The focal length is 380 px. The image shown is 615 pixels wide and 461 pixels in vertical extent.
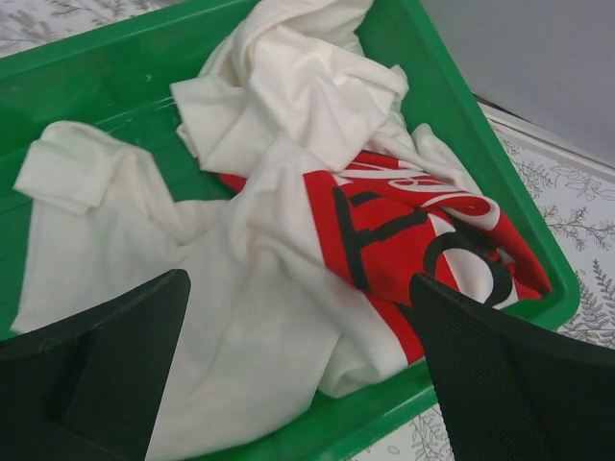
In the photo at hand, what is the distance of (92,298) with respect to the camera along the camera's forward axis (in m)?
0.21

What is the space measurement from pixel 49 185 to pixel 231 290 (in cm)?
12.2

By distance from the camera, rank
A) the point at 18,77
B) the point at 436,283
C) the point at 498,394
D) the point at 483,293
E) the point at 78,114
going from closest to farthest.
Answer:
the point at 498,394, the point at 436,283, the point at 483,293, the point at 18,77, the point at 78,114

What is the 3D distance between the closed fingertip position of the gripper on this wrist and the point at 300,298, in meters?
0.05

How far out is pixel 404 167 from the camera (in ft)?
0.71

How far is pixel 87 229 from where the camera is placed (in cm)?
21.9

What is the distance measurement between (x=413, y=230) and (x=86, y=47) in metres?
0.19

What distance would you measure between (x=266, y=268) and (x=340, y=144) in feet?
0.26

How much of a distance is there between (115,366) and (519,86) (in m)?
0.31

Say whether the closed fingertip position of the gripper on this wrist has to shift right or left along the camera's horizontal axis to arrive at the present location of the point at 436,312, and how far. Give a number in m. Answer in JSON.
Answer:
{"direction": "right", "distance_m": 0.045}

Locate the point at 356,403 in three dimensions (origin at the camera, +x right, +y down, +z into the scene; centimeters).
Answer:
(3.0, 9.0, 19.8)

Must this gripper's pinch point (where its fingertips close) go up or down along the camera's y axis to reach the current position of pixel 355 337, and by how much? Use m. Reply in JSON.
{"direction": "down", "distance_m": 0.035}

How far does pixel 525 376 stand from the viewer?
0.07 metres

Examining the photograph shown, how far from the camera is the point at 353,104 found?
221 mm

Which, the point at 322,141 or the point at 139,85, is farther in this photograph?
the point at 139,85

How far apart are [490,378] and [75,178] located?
0.734 feet

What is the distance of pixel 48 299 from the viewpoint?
0.698 ft

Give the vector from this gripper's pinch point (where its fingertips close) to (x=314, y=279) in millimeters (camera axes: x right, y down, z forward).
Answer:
(8, 3, 30)

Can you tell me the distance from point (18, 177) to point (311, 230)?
17.1 centimetres

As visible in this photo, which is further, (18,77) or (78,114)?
(78,114)

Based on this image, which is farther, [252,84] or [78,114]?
[78,114]

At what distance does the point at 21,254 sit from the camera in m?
0.22

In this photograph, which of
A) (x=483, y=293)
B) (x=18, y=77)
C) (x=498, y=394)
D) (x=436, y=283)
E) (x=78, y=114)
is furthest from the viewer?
(x=78, y=114)

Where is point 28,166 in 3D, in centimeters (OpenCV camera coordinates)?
(-15.4, -3.8, 21.1)

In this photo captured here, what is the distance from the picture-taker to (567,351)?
0.07 metres

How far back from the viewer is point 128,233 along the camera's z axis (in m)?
0.21

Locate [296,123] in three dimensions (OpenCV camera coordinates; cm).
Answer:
(-0.2, -6.0, 20.3)
